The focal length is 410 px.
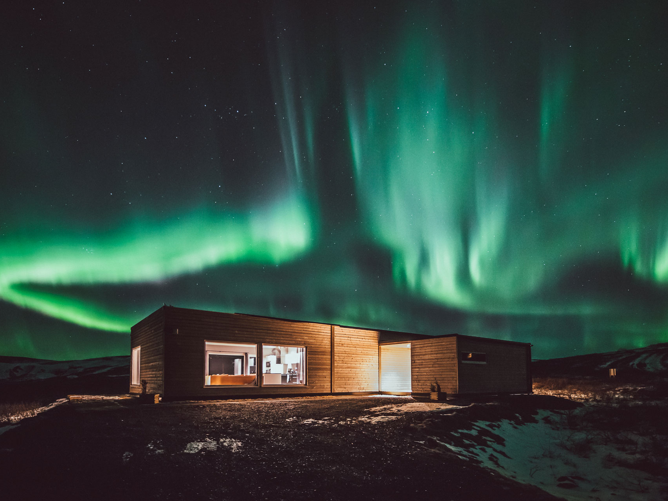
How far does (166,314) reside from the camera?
1389cm

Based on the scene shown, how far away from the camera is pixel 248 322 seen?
16042 mm

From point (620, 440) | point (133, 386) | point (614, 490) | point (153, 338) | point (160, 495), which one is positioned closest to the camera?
point (160, 495)

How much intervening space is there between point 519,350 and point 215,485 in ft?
62.8

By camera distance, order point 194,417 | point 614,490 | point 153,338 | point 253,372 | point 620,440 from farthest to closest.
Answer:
point 253,372, point 153,338, point 620,440, point 194,417, point 614,490

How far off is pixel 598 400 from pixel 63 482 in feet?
69.1

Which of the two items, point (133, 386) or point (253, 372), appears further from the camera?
point (253, 372)

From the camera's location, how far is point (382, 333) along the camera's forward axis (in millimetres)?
20568

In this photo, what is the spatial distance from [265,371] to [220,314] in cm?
863

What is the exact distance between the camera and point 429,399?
16623mm

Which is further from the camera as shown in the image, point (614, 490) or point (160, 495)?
point (614, 490)

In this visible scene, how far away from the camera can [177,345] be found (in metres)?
14.0

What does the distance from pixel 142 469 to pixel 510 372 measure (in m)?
18.2

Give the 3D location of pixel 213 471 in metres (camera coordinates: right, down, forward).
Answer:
(-1.67, 3.08, 5.73)

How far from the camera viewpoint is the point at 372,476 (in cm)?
607

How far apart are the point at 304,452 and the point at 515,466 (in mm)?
4898

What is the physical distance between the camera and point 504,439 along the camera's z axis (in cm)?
1077

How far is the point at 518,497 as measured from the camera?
19.5 feet

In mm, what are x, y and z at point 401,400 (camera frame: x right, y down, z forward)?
(2629, 5876, 15949)

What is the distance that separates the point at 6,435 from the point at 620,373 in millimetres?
49386

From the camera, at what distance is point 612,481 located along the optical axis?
27.8 ft

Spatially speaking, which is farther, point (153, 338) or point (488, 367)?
point (488, 367)

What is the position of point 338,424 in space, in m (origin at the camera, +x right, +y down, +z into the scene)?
(0.11, 4.01, 9.38)
